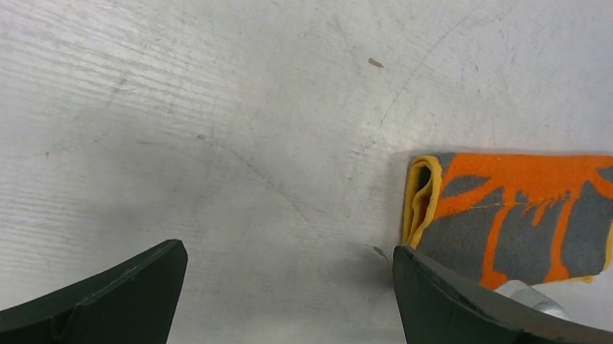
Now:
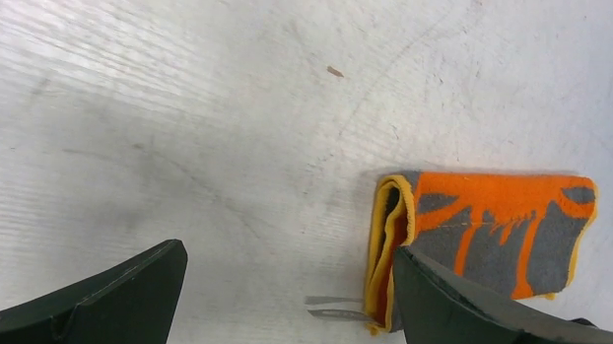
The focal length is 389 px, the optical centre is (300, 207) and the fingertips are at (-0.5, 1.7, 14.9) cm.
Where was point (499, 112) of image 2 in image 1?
[535, 97]
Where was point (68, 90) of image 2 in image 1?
[141, 88]
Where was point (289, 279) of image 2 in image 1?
[336, 260]
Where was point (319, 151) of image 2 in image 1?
[362, 138]
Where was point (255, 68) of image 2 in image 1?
[303, 62]
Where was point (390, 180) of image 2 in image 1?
[422, 160]
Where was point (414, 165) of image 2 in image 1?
[452, 149]
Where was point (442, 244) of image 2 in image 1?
[475, 225]
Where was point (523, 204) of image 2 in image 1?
[557, 184]
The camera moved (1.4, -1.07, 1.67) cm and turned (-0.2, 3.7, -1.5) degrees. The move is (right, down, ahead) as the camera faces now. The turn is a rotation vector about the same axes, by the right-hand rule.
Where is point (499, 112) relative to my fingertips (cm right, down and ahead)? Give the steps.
Match in image 1: (535, 97)
Lens distortion: small
Without the rotation = (535, 97) rotated by (0.2, -3.7, 1.5) degrees = (505, 105)
Shift in y = 105 - 112 = -7 px, too small to triangulate
Estimated depth ≈ 31.6 cm
Right of the camera ≈ 16.3 cm
Down from the camera ≈ -7.8 cm
From the fingertips = (right, down, depth) - fingertips = (16.3, -7.8, 31.6) - (-0.5, 1.7, 14.9) = (16.8, -9.5, 16.7) cm
Would closing now pinch that exact spot? no
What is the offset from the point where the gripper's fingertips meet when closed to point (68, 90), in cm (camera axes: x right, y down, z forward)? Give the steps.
Match in image 1: (141, 88)
Lens distortion: small
Without the rotation = (141, 88) rotated by (0.2, -3.7, 1.5) degrees = (114, 78)
Shift in x = 114 - 68 = 46 px
Pixels from centre = 114 - 300 = -186 px
Depth = (focal length * move right - pixels from centre * move ahead) / shift = (389 * 1.4 - (-186) * 1.67) / 46 = (544.6 - (-310.62)) / 46 = 855.22 / 46 = 18.6 cm
Right of the camera ≈ -11.3 cm
Down from the camera ≈ -5.7 cm
From the fingertips = (right, down, depth) - fingertips = (-11.3, -5.7, 18.6) - (-0.5, 1.7, 14.9) = (-10.8, -7.4, 3.7) cm
Would closing now pinch that exact spot? no
